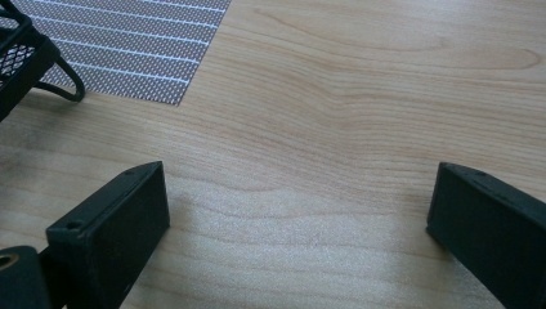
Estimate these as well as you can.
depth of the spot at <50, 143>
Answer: 112 millimetres
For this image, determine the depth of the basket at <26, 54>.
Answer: 94 millimetres
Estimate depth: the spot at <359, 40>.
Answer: 137 millimetres
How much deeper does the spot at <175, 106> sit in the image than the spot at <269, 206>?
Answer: 20 millimetres
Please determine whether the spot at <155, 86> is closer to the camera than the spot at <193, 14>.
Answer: Yes
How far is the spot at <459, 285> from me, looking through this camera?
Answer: 88 millimetres
